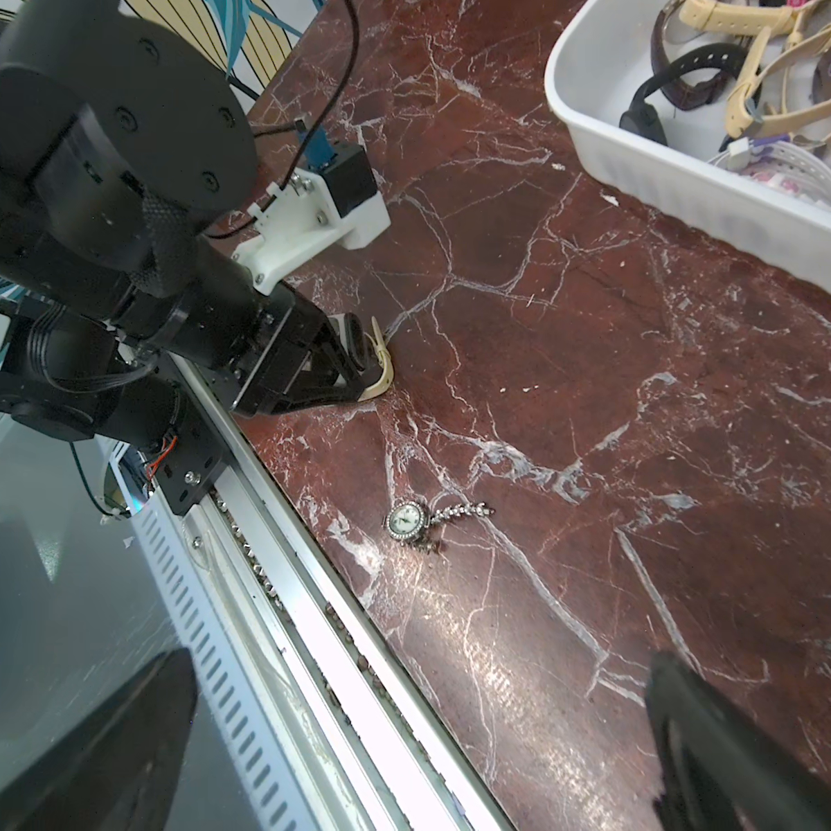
[INFO] the small silver watch at pixel 408,520 forward offset from the gripper tips along the gripper's pointing direction: 176 millimetres
[INFO] the storage box at pixel 764,223 distance from fingertips: 241 millimetres
[INFO] end effector to the beige-strapped watch at pixel 382,367 axial: 255 millimetres
[INFO] L/R offset from the fingertips to the beige-strapped watch at pixel 382,367: 23 millimetres to the left
[INFO] L/R of the metal rail at pixel 318,647 w.r.t. gripper: Left
[INFO] the small silver watch at pixel 408,520 sideways correction: 3 millimetres to the left
